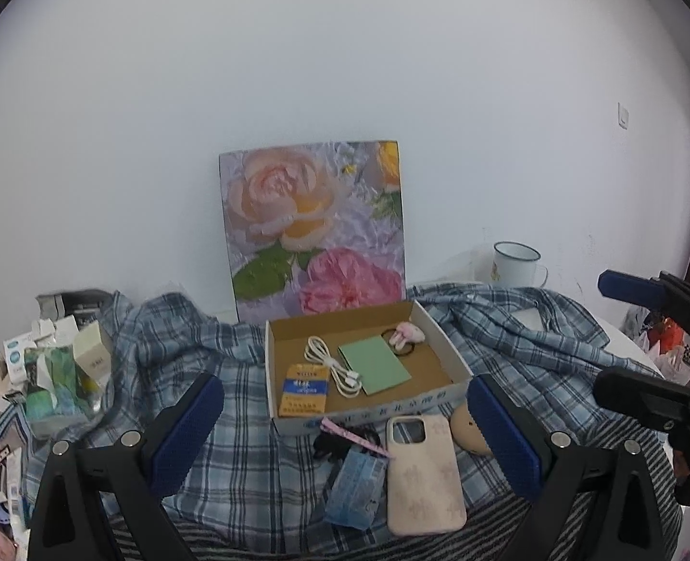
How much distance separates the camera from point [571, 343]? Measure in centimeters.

Point [571, 343] sits about 36 centimeters away.

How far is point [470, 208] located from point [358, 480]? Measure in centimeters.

About 56 centimeters.

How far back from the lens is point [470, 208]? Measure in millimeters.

Close to 586 millimeters.

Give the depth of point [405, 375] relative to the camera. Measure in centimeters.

About 38 centimeters from the camera.

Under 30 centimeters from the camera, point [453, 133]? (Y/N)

N

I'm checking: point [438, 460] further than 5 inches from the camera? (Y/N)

Y

